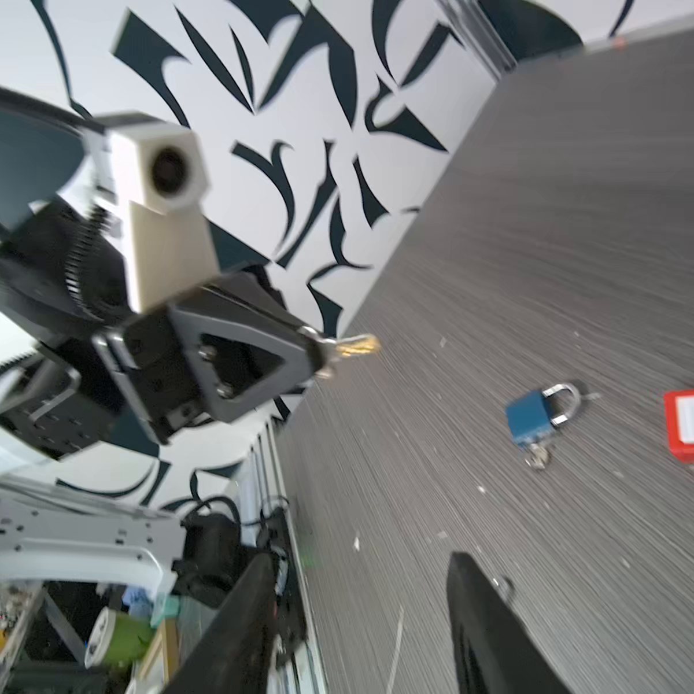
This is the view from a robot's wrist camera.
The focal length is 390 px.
Q: lateral offset of the padlock at (532, 423) from the end effector's fingertips. Use a full sentence. -> Taken left-right from the claw, the padlock at (532, 423) is located 15 cm to the right.
how far till the fingertips are even with the padlock at (532, 423)
Use a full sentence. -> Depth-wise, along the approach, the padlock at (532, 423) lies in front of the fingers by 20 cm.
